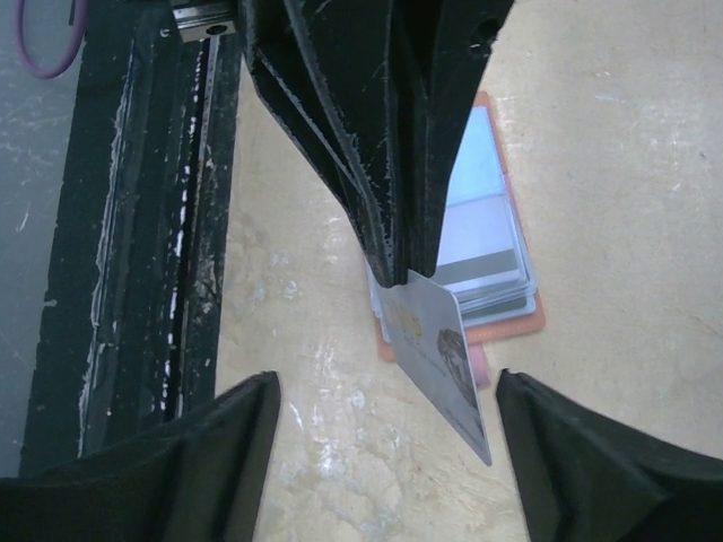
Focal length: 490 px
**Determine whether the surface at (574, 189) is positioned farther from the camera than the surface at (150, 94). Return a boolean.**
false

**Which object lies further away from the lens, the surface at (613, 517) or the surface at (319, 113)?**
surface at (319, 113)

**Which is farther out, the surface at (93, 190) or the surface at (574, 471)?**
surface at (93, 190)

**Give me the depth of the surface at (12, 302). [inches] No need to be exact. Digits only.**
16

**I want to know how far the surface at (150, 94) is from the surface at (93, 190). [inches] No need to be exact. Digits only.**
3

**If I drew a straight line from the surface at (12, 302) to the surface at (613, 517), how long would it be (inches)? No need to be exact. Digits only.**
18

